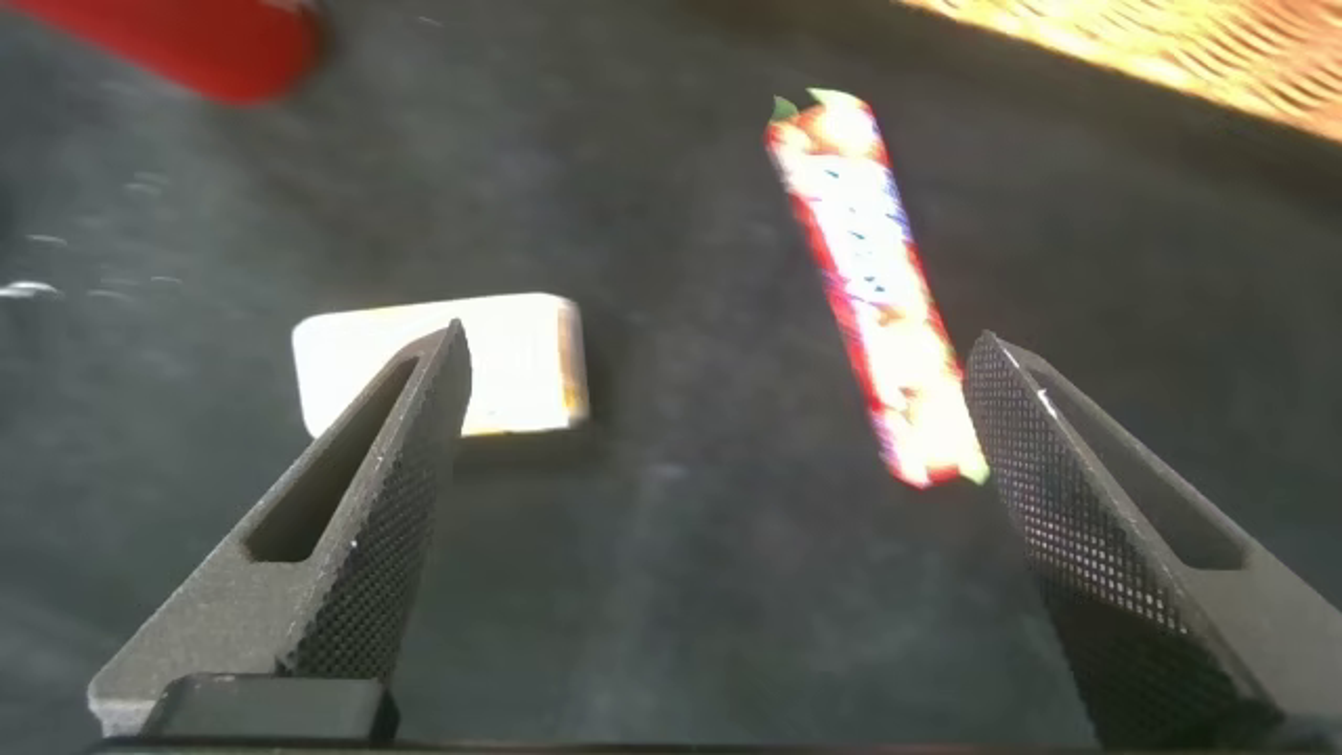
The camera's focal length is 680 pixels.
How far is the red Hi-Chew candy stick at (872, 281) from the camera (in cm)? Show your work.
Actual size: about 12.7 cm
Edge pixels: (812, 108), (942, 478)
Apparent size = sqrt((942 - 812)^2 + (478 - 108)^2) = 392 px
Distance from the camera = focal length * actual size / apparent size = 680 * 12.7 / 392 = 22.0 cm
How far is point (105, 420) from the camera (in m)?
0.260
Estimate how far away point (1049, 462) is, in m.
0.099
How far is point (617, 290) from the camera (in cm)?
24.1
